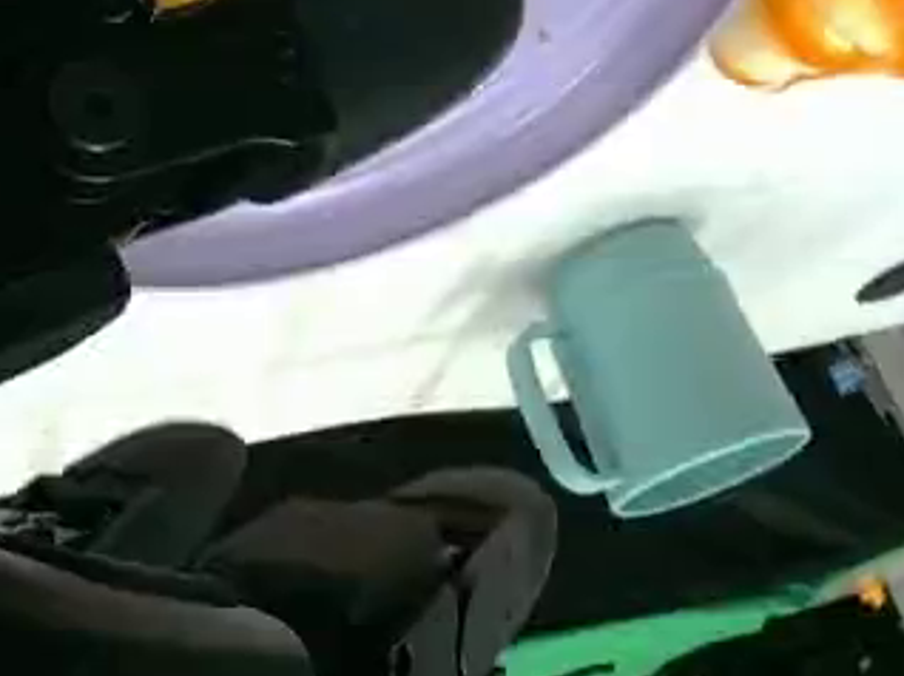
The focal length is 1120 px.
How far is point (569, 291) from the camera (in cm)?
42.8
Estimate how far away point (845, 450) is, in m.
1.06
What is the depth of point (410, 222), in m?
0.32
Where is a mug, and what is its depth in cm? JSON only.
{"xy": [686, 413], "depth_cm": 39.3}
